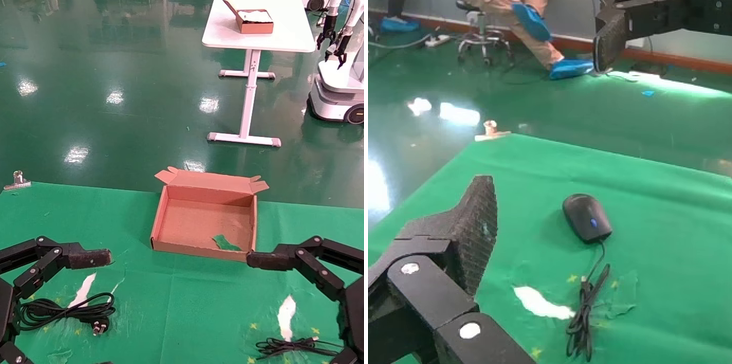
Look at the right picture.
How broad is the mouse at (x=588, y=218)? Tell me briefly. Edge to edge, the mouse at (x=588, y=218) spans 5.8 centimetres.
Tell me the distance from the viewpoint to the mouse at (x=588, y=218). Tell me briefly. The mouse at (x=588, y=218) sits 72.1 centimetres from the camera.
